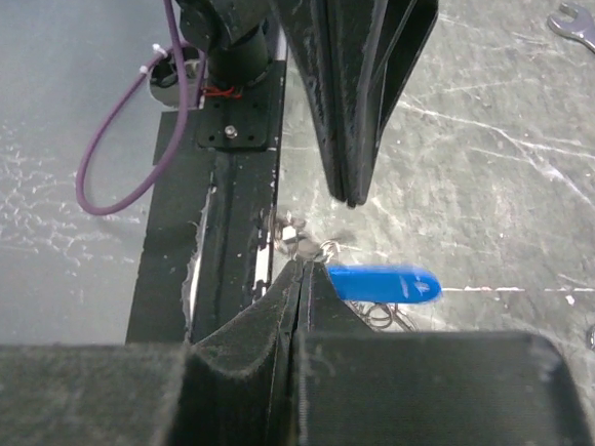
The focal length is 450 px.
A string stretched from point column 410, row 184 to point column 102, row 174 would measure 0.31 meters.
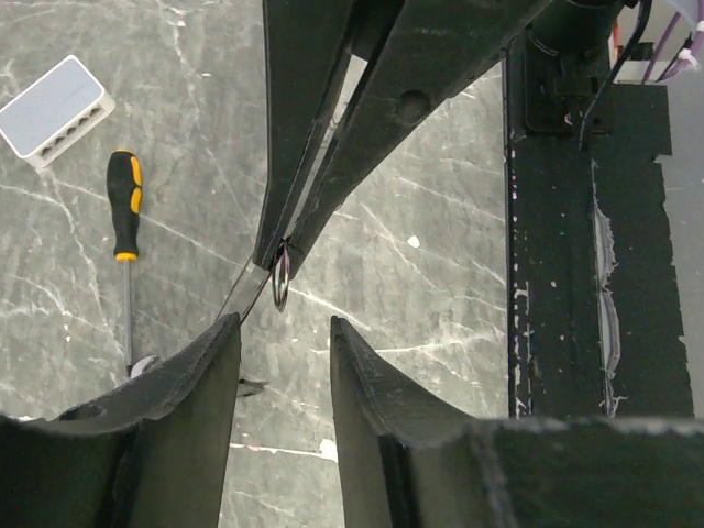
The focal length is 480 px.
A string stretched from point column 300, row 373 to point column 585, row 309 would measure 0.22 meters.
